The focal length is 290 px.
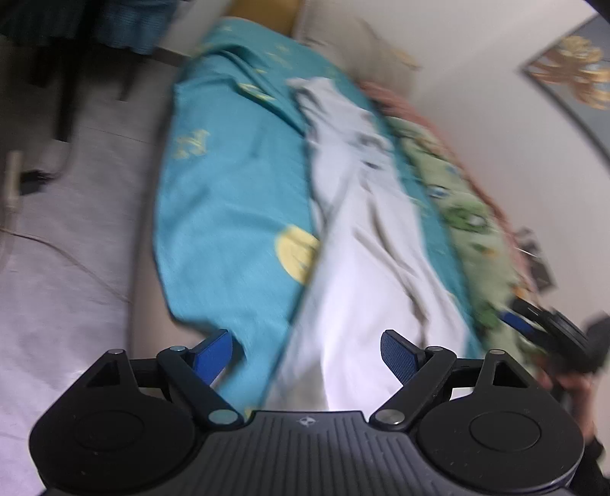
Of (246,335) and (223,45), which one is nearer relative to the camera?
(246,335)

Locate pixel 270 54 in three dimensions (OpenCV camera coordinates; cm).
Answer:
(-8.9, -51.4, 54.9)

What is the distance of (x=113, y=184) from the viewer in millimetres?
578

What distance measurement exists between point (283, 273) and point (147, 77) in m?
1.098

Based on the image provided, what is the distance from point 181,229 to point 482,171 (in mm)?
1290

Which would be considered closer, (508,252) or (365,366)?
(365,366)

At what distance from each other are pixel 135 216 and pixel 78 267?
19.3 cm

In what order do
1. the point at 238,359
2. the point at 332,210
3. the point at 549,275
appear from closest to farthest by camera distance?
the point at 238,359
the point at 332,210
the point at 549,275

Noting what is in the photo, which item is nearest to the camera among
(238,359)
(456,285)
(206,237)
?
(238,359)

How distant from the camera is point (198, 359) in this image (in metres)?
0.104

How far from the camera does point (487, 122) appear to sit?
1.037 metres

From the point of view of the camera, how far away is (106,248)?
51.0 centimetres

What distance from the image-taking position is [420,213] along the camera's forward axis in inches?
27.31

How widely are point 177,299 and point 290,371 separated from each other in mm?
105

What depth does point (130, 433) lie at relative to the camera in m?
0.046

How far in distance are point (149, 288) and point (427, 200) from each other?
2.616 ft

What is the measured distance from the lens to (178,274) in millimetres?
217

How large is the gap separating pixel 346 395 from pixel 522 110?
56.64 inches

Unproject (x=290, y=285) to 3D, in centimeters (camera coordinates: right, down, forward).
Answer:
(-1.4, 1.7, 25.2)

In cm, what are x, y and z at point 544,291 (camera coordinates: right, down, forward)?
(89.4, 9.5, 78.7)

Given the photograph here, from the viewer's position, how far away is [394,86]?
1064 millimetres

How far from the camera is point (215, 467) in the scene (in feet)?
0.140
